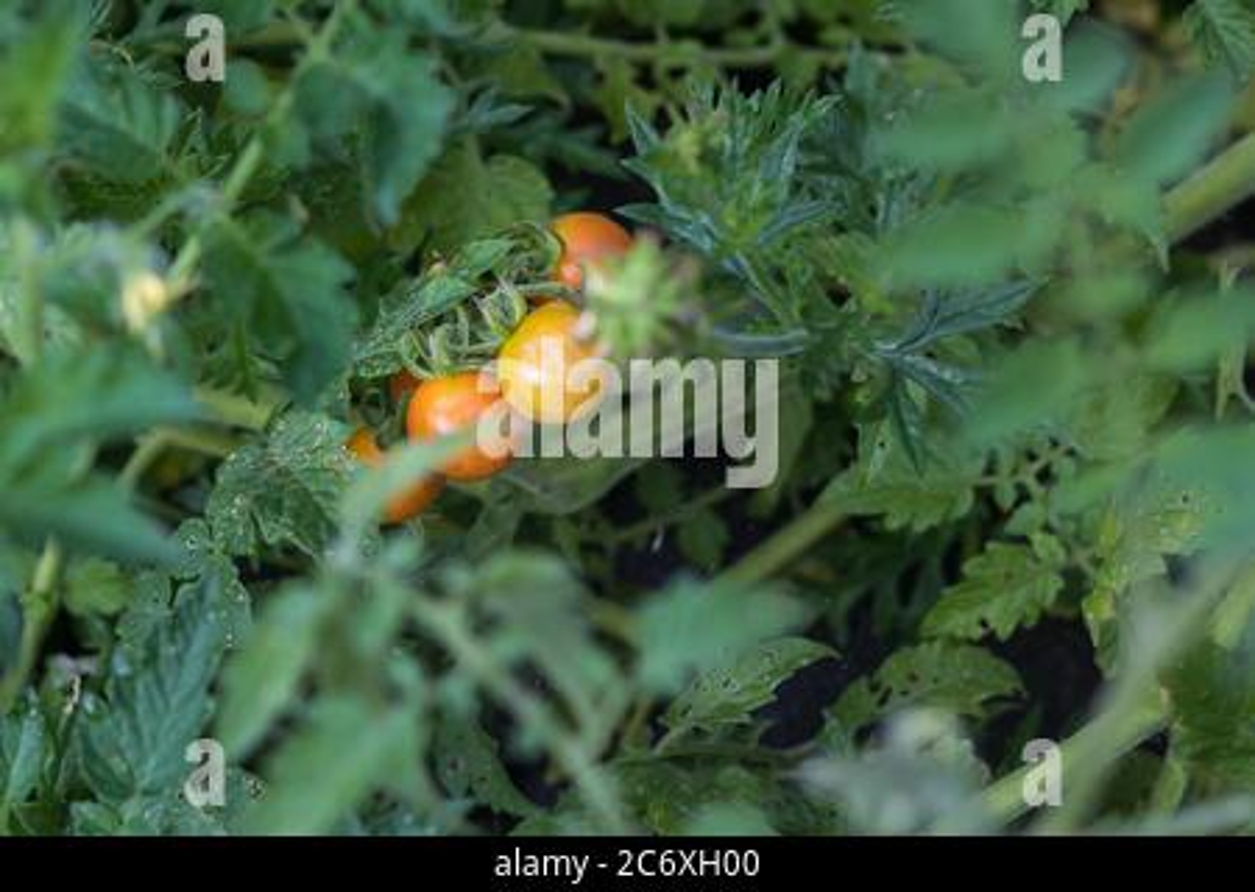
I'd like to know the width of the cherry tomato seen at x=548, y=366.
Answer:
3.0 cm.
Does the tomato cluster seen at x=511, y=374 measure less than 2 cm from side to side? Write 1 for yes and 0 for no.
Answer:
0
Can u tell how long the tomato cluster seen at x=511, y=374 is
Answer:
9.6 cm.
